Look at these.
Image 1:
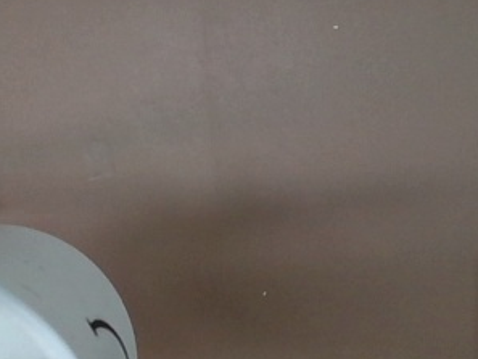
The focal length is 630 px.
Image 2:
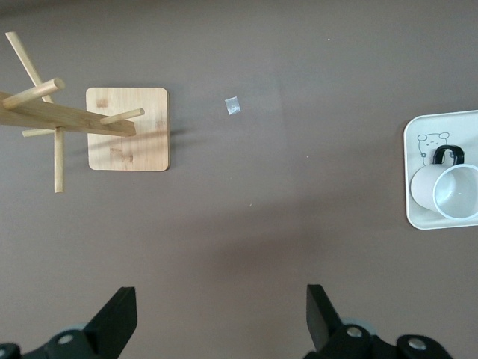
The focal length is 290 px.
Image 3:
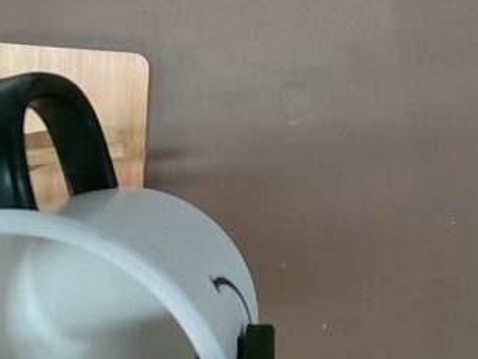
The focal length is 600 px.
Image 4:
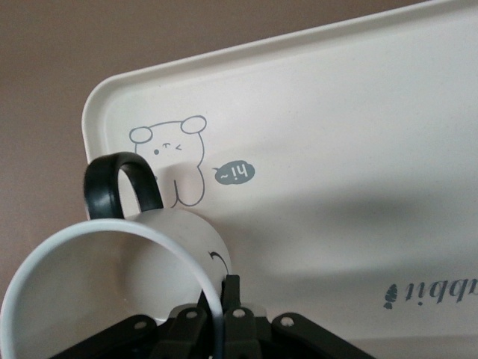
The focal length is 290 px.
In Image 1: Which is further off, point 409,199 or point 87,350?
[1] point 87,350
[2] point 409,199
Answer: 2
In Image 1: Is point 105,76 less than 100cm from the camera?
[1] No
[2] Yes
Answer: 2
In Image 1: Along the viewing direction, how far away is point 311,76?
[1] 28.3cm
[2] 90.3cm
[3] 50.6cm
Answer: 3
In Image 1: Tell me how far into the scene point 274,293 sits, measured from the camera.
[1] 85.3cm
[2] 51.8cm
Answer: 2
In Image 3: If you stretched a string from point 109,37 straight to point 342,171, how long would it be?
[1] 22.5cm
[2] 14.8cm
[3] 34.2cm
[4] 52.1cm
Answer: 1
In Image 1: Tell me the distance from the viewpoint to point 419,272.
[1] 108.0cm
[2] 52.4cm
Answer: 2
